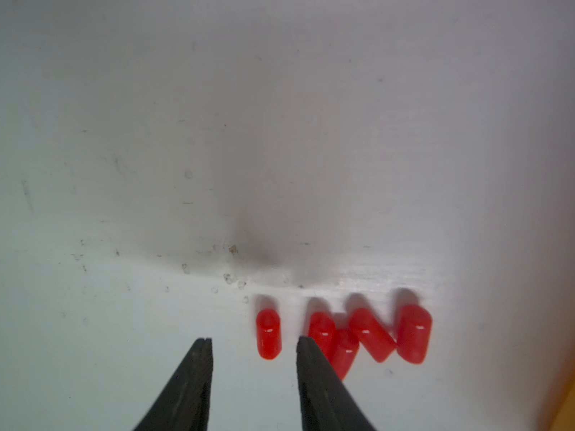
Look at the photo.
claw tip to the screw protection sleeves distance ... 2.0 centimetres.
